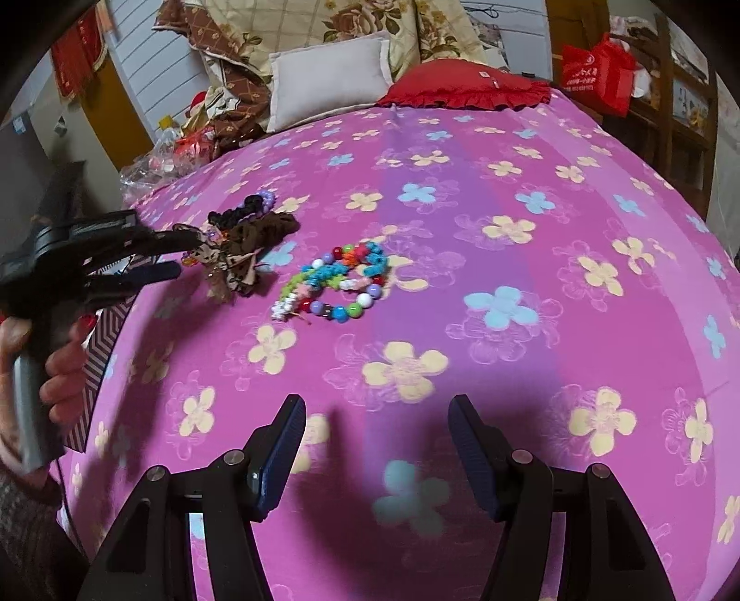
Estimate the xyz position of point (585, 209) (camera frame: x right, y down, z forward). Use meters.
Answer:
(0.201, -0.113, 0.197)

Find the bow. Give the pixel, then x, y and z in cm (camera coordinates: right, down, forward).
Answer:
(227,266), at (-12.1, -5.2, 21.2)

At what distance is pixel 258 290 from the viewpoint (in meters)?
0.222

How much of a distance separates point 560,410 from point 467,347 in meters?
0.064

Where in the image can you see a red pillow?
(463, 86)

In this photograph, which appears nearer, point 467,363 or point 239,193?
point 467,363

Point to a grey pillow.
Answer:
(329, 81)

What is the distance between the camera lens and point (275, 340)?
18.8 cm

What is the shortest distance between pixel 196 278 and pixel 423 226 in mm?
236

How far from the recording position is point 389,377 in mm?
155

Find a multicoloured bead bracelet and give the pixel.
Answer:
(338, 285)

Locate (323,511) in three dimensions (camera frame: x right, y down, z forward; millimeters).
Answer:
(-24, 92, 120)

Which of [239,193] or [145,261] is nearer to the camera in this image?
[145,261]

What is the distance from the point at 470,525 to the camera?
0.336 feet

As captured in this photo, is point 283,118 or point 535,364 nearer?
point 535,364

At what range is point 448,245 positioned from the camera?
0.202 meters

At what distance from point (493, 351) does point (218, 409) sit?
6.93 inches

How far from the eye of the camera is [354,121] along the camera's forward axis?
46.4 centimetres

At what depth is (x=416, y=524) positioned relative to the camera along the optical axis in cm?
10.9

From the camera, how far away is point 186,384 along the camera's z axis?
185 mm

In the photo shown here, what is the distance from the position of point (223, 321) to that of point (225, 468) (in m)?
0.172
